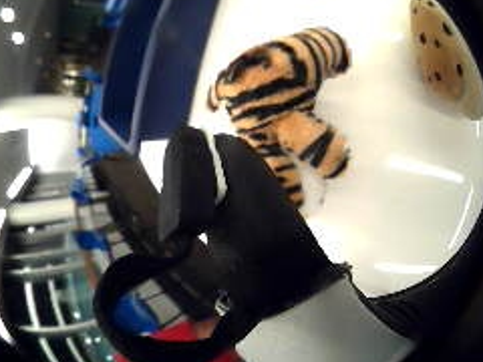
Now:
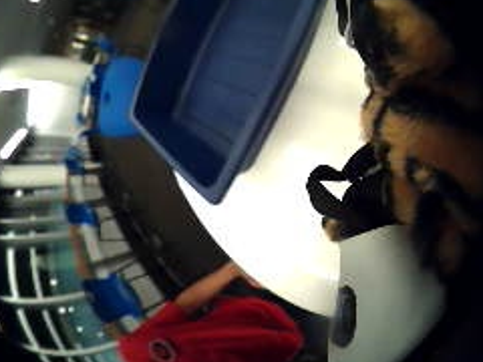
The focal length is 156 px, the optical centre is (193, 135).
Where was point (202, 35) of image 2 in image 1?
[147, 43]
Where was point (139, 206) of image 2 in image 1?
[148, 225]
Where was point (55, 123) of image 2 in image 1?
[59, 160]
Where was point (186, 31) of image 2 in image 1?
[132, 43]
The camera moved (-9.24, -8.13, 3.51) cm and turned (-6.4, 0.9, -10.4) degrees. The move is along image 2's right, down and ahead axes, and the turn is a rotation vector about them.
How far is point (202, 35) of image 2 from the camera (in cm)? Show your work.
Same point in image 1: (147, 43)
Lens distortion: too large to triangulate
Depth: about 28.3 cm
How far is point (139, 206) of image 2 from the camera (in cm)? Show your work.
Same point in image 1: (148, 225)
Lens distortion: too large to triangulate
Depth: about 180.9 cm
